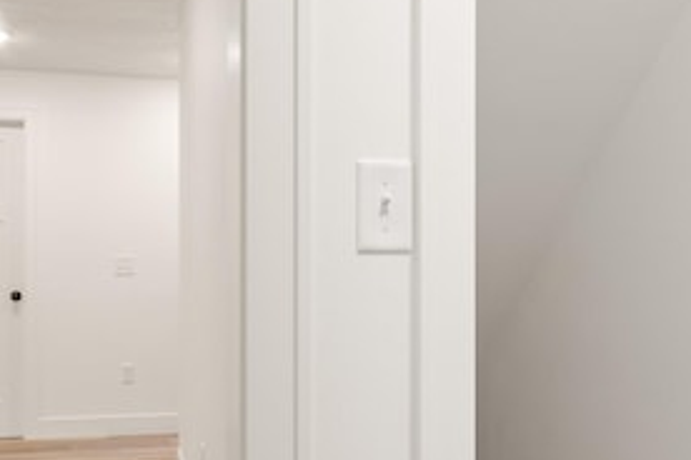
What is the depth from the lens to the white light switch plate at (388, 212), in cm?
99.3
